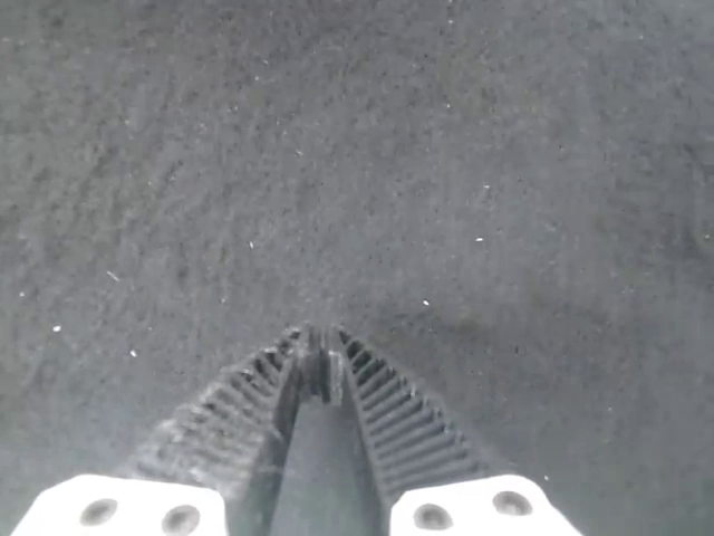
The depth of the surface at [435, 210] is 5.7 in.
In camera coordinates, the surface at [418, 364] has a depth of 5.6 in.
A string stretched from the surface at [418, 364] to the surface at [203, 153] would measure 3.4 in.
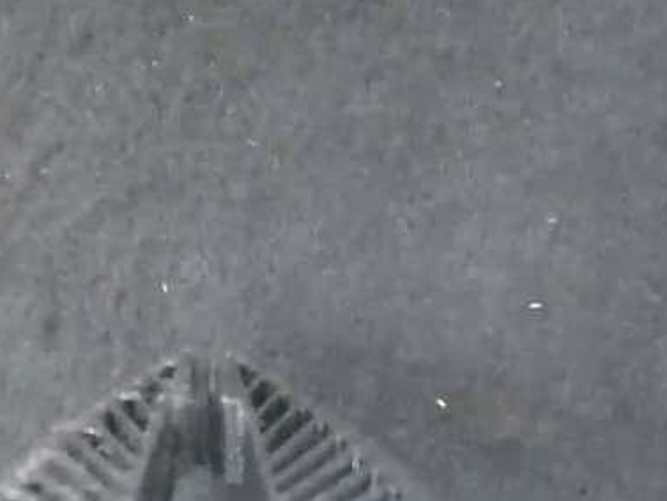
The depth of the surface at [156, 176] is 6.1 in.
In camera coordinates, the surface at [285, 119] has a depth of 6.3 in.
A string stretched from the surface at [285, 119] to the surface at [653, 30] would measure 3.1 in.
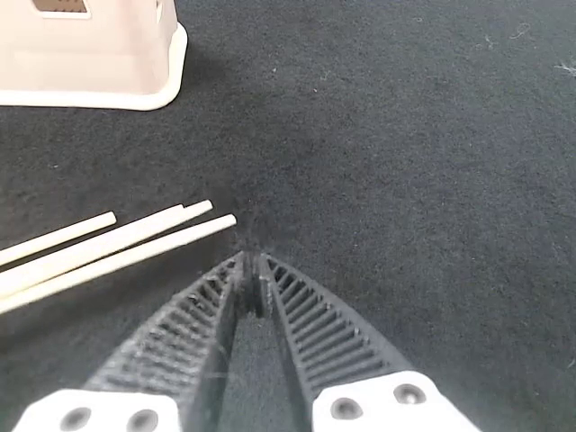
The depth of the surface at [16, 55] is 7.5 in.
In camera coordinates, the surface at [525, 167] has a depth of 8.4 in.
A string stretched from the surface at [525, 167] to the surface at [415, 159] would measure 2.3 in.
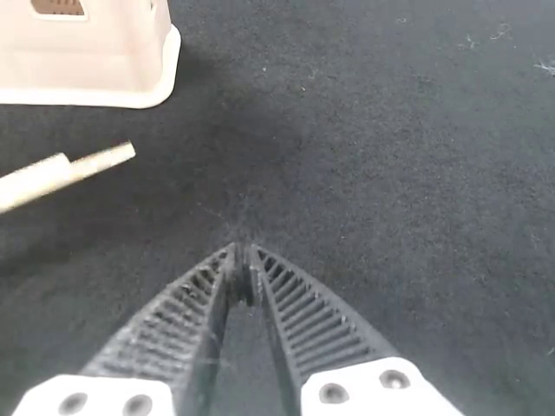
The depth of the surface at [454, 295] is 7.0 in.
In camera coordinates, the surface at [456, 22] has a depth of 10.6 in.
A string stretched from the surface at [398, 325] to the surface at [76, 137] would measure 7.4 in.
